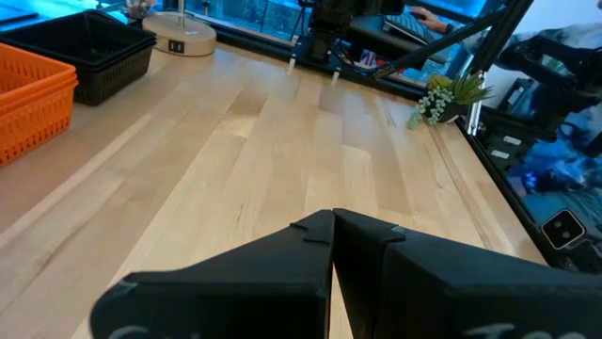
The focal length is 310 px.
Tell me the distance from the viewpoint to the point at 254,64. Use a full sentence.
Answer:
The range from the camera to the point at 254,64 is 71.1 cm.
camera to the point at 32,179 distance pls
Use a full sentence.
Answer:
The depth of the point at 32,179 is 29.0 cm.
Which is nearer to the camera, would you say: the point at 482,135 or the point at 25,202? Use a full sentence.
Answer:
Of the point at 482,135 and the point at 25,202, the one in front from the camera's view is the point at 25,202.
